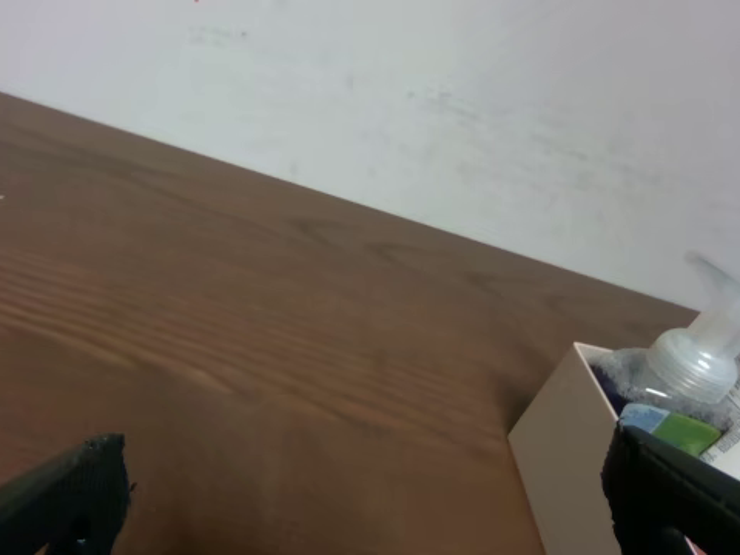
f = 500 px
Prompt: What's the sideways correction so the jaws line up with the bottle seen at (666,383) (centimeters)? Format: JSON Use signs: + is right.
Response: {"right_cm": 16.8}

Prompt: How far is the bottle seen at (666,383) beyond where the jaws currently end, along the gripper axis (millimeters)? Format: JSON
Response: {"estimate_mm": 146}

